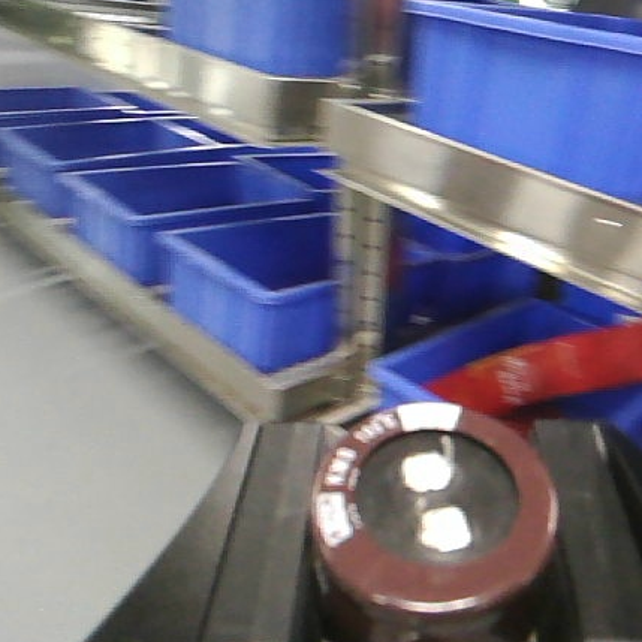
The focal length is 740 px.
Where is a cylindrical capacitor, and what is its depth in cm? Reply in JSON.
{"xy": [434, 500], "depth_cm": 9.7}
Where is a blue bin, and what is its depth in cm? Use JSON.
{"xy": [244, 298], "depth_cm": 127.3}
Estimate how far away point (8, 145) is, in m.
1.834
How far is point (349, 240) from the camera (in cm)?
118.4
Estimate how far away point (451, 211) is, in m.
0.871
